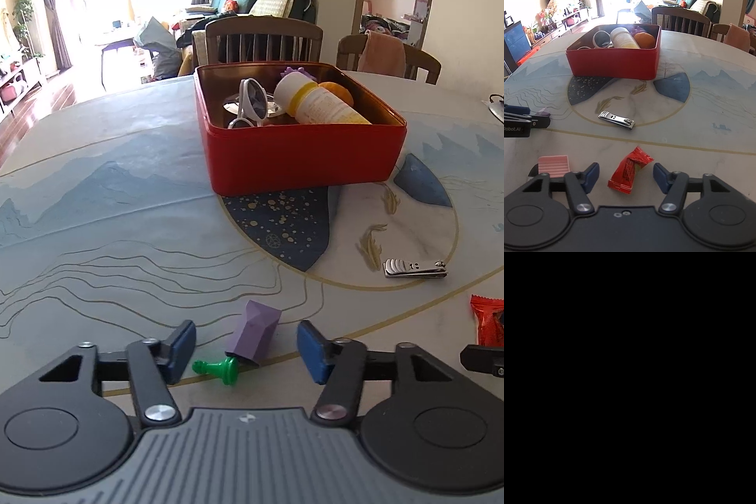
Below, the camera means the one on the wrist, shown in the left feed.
est. distance the patterned tablecloth at column 93, row 230 to the small green chess pawn at column 221, row 370 (inches):
6.2
the red tin box at column 304, row 152 depth value (inches):
8.6
estimated width of the purple faceted block at column 254, row 333 (inches):
0.8
viewer distance to the patterned tablecloth at column 93, row 230 (inches):
8.7
camera range to the purple faceted block at column 254, row 333 (inches):
6.2
